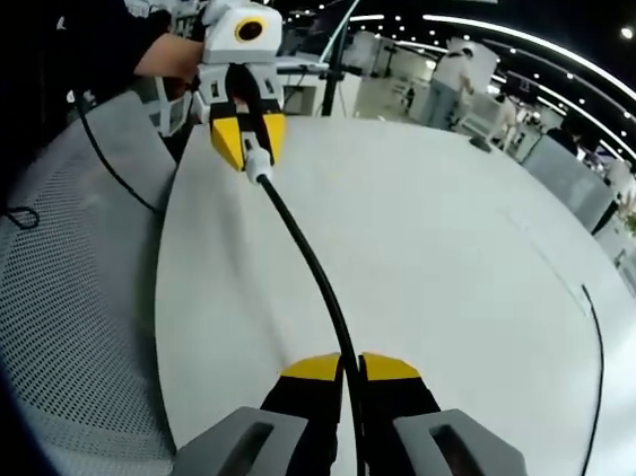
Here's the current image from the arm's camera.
The surface at 324,51 is further than the surface at 165,240 by how much?
Answer: About 235 mm further away.
Is the gland near 259,164 less than 80 mm away from where the picture was taken?
Answer: No
How far off is the surface at 394,238 from whoever took this picture?
Answer: Depth: 287 mm.
Looking from the camera, how much further away is the surface at 408,213 than the surface at 461,349?
Answer: The gap is 144 mm.
I need to know if the surface at 475,121 is closer than 1500 mm to the camera.
Answer: No
So how far away from us is the surface at 180,259 in this picture?
Answer: Maybe 223 mm.
